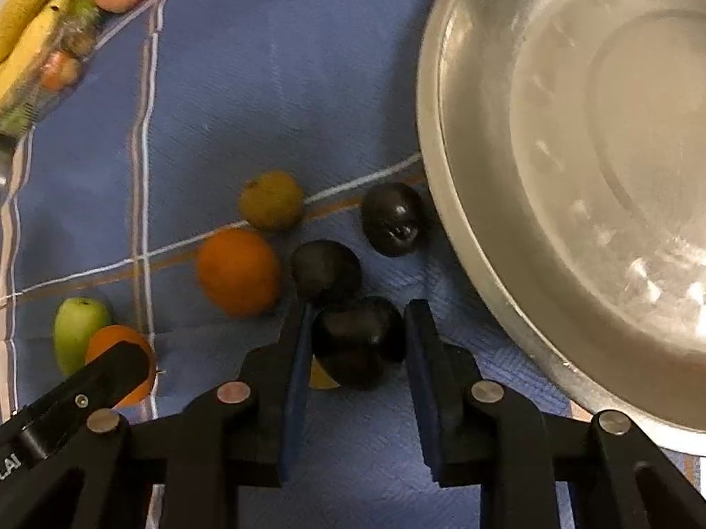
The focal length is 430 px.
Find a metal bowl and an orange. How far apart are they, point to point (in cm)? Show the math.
Metal bowl: at (697, 276), depth ~ 11.3 cm
Orange: at (237, 263), depth ~ 15.6 cm
Difference across the image ~ 16.5 cm
Depth difference = 15.6 - 11.3 = 4.3 cm
Distance = sqrt(difference across the image**2 + depth difference**2) = sqrt(16.5**2 + 4.3**2) = 17.1 cm
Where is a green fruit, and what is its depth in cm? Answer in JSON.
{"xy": [78, 320], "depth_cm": 19.1}
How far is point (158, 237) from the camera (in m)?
0.217
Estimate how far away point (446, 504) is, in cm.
12.3
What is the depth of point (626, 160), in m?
0.135
